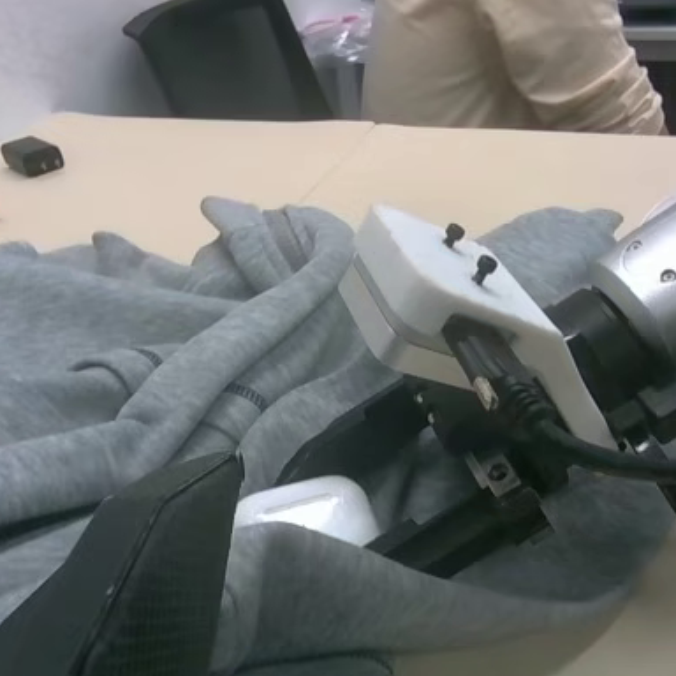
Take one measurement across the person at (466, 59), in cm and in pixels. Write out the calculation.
Physical span ≈ 34.0 cm
Edges: (366, 56), (644, 67)
Span in the image = √((644 - 366)² + (67 - 56)²) = 278 px
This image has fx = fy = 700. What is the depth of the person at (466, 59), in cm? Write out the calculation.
Distance from the camera = focal length × physical span / span in the image = 700 × 34.0 / 278 = 85.6 cm
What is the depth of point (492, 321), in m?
0.181
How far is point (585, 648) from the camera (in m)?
0.231
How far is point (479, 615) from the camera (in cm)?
20.7
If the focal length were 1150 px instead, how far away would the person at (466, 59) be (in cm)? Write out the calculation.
Distance from the camera = focal length × physical span / span in the image = 1150 × 34.0 / 278 = 140.6 cm
